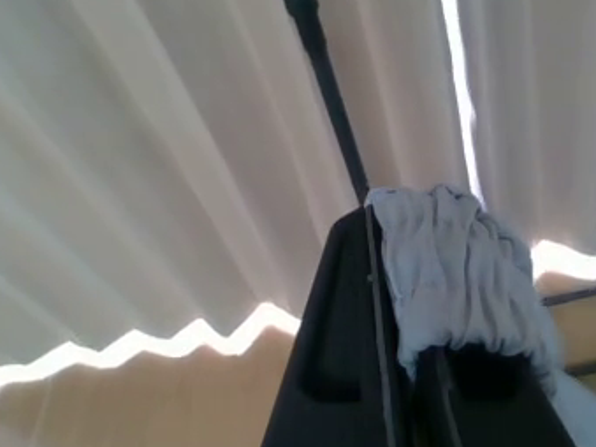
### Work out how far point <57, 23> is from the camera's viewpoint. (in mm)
Approximately 821 mm.

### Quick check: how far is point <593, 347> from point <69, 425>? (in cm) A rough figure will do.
Looks like 120 cm.

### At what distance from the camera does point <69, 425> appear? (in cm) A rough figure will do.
It's about 140 cm away.

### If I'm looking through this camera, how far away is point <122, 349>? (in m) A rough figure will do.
1.46 m.

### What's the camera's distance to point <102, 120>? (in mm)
Close to 937 mm.

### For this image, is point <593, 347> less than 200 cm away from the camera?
Yes

